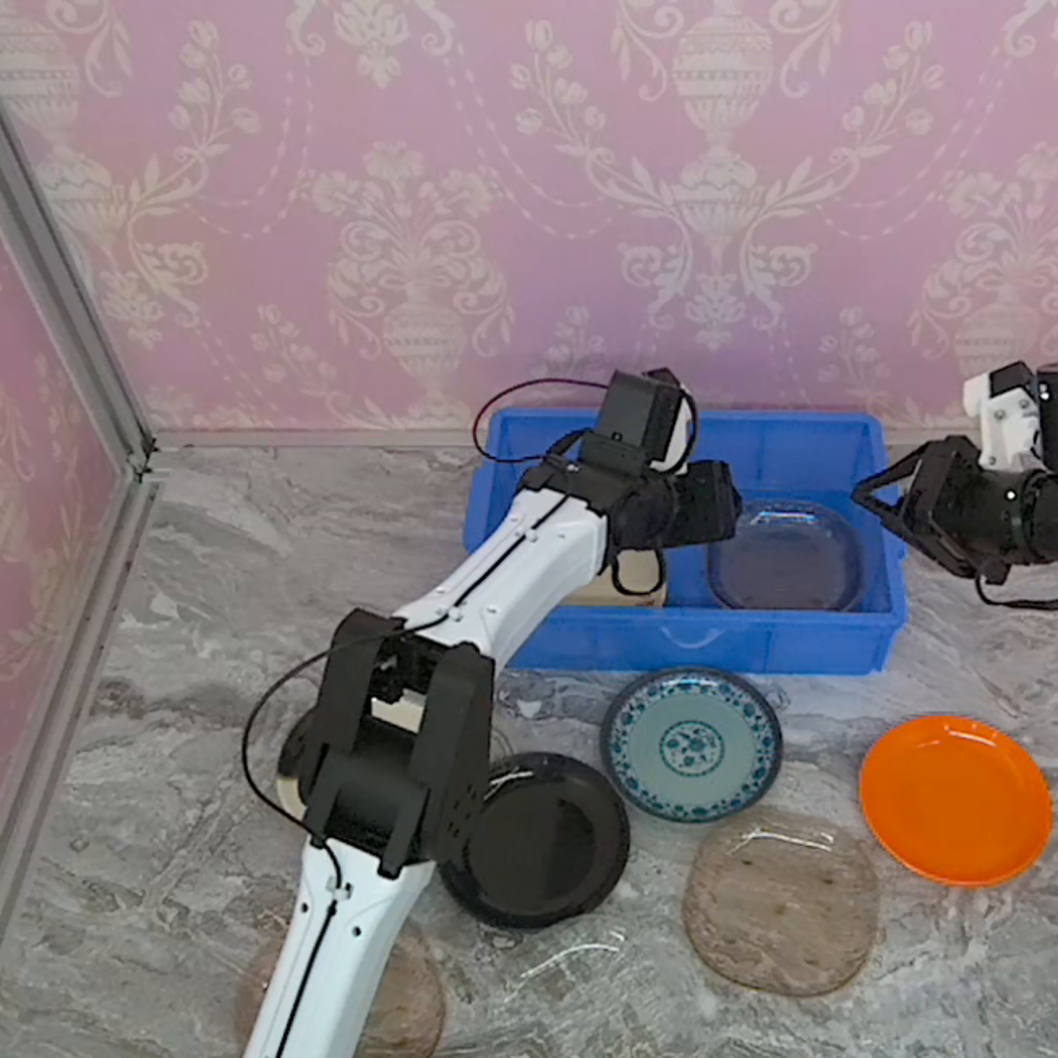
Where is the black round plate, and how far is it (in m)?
(517, 853), 0.946 m
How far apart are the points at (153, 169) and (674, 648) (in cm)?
61.3
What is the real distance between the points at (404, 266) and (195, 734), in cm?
45.7
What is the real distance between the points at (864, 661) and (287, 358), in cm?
63.9
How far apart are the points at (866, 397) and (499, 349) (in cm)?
37.6
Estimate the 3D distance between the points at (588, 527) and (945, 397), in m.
0.581
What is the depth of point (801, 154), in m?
1.022
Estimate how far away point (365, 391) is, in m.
1.232
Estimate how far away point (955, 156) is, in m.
1.021
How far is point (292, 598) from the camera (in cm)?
111.3
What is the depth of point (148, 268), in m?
1.120
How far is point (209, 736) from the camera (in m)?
1.023
